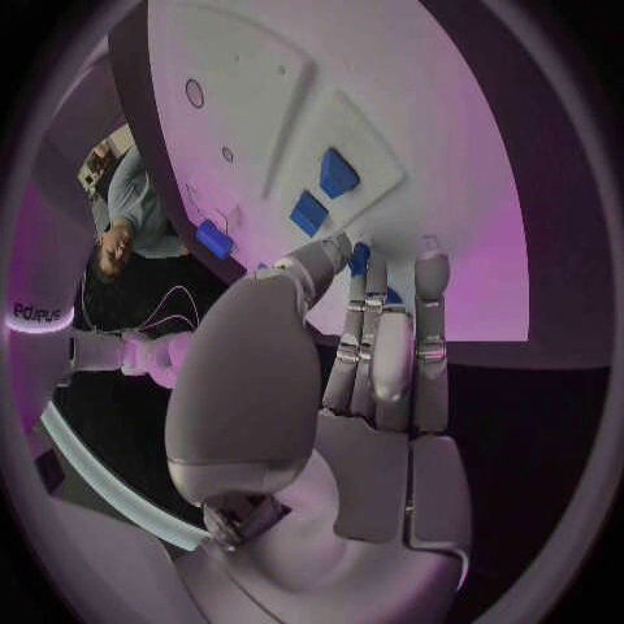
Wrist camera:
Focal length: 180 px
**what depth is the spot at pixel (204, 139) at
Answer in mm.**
110

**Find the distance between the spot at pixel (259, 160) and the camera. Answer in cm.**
11

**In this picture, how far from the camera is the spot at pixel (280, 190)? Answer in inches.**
5

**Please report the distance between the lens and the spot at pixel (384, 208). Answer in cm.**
10

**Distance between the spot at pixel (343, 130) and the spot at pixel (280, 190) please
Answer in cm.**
8

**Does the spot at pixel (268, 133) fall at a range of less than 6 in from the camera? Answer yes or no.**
Yes.

